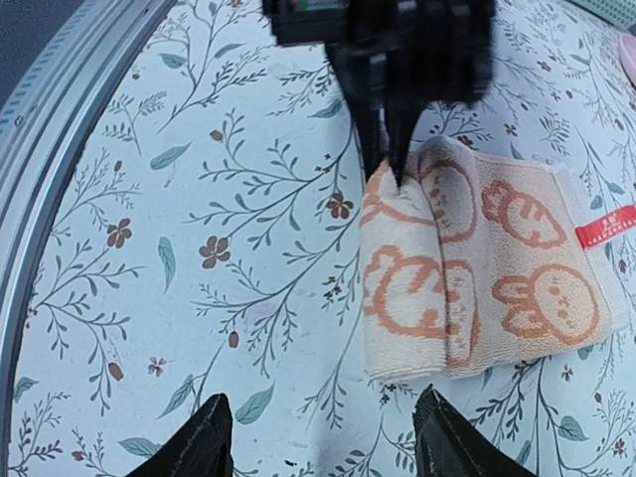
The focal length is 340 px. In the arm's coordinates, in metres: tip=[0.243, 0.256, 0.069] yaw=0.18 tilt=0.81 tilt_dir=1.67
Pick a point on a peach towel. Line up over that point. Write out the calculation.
Peach towel: at (480, 278)
Going straight down, the gripper lands at: (312, 390)
Offset right in the picture ≈ 0.087 m
Offset up in the picture ≈ 0.051 m
Picture right, in the arm's axes = (cos(yaw), sin(yaw)) = (cos(0.18), sin(0.18)) = (0.984, 0.179)
Picture up, in the arm's axes = (-sin(yaw), cos(yaw)) = (-0.179, 0.984)
Move = offset right * picture right + offset up * picture up = 0.087 * (0.984, 0.179) + 0.051 * (-0.179, 0.984) = (0.076, 0.066) m
Goal = tip + move = (0.243, 0.256) + (0.076, 0.066) = (0.319, 0.322) m
Length of the move = sqrt(0.076^2 + 0.066^2) = 0.101 m
Lined up before the move (within 0.02 m)? 0.101 >= 0.02, so no
